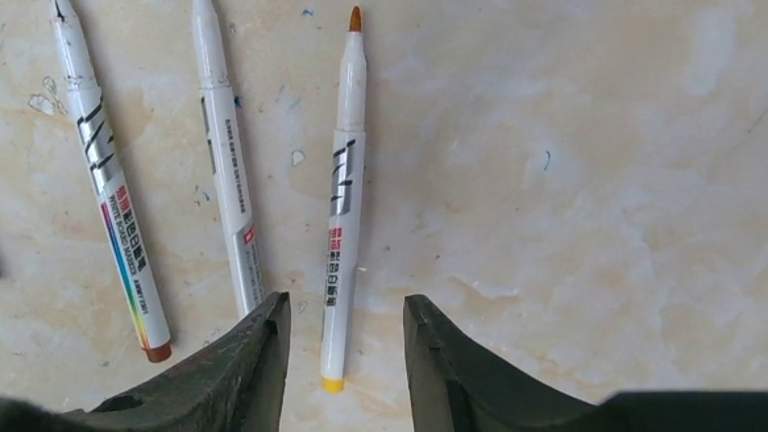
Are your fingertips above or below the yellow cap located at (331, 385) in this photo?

Above

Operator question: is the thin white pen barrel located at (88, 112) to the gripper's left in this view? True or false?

True

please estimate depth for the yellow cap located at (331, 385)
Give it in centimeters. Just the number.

19.5

